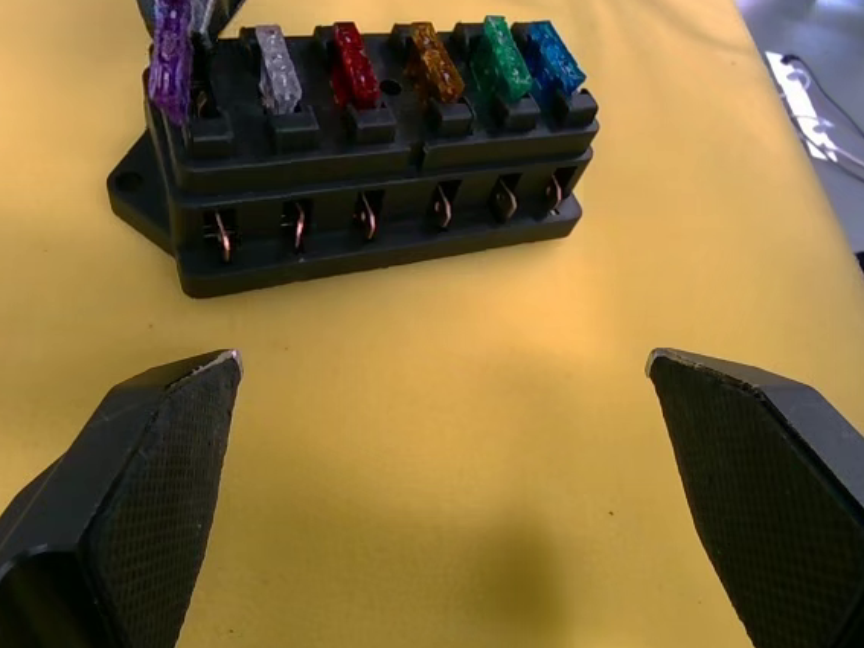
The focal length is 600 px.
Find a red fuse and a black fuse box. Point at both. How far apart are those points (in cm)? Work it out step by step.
Red fuse: pixel (352, 75), depth ≈ 11.7 cm
Black fuse box: pixel (322, 189), depth ≈ 11.5 cm
Gap across the image ≈ 2.3 cm
Depth gap = 11.7 − 11.5 = 0.2 cm
Distance = √(gap across the image² + depth gap²) = √(2.3² + 0.2²) = 2.3 cm
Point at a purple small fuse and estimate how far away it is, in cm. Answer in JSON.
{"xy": [169, 72], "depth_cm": 10.1}
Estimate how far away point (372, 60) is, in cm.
12.7
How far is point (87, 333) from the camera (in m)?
0.112
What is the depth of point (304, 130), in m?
0.108
